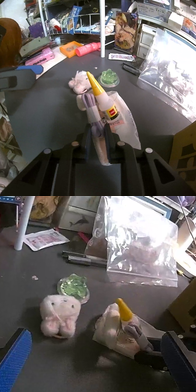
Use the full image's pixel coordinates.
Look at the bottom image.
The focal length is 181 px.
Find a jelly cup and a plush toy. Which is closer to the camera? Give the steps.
Jelly cup: pixel (73, 285), depth ≈ 24.5 cm
Plush toy: pixel (59, 316), depth ≈ 18.7 cm
Depths: 18.7 < 24.5
Answer: plush toy
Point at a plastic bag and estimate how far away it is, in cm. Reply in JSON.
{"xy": [138, 247], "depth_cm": 33.8}
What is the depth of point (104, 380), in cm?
17.4
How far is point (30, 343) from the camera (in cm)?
11.3
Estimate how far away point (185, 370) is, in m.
0.08
